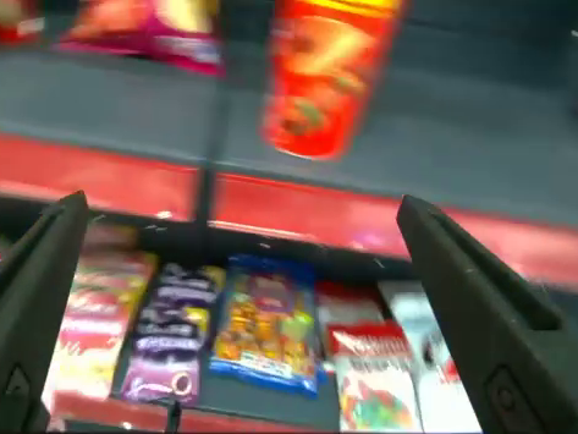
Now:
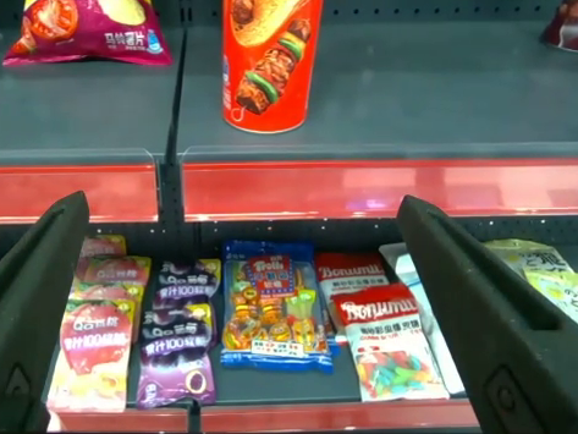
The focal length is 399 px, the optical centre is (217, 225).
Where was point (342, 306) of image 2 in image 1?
[335, 334]
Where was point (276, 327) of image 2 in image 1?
[268, 343]
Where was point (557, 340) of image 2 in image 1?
on the gripper
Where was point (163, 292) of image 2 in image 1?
[163, 291]
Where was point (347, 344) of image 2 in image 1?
[334, 373]
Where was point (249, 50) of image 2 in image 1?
[301, 78]
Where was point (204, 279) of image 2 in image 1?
[205, 285]
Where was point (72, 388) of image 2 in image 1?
[61, 367]
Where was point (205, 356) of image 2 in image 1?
[195, 360]
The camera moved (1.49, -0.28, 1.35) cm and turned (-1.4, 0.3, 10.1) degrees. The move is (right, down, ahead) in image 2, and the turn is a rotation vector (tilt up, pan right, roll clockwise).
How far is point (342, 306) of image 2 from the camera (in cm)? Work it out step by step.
In image 1: (335, 334)
Lens distortion: small
Without the rotation = (335, 334) rotated by (1.4, -0.3, -10.1) degrees = (348, 302)
Disparity in x = 348 − 342 = 6 px, too small to triangulate
Depth by eye ≈ 62.4 cm
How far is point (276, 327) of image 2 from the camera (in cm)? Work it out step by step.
In image 1: (268, 343)
Lens distortion: small
Without the rotation = (268, 343) rotated by (1.4, -0.3, -10.1) degrees = (284, 322)
Disparity in x = 284 − 276 = 8 px, too small to triangulate
Depth by eye ≈ 60.1 cm
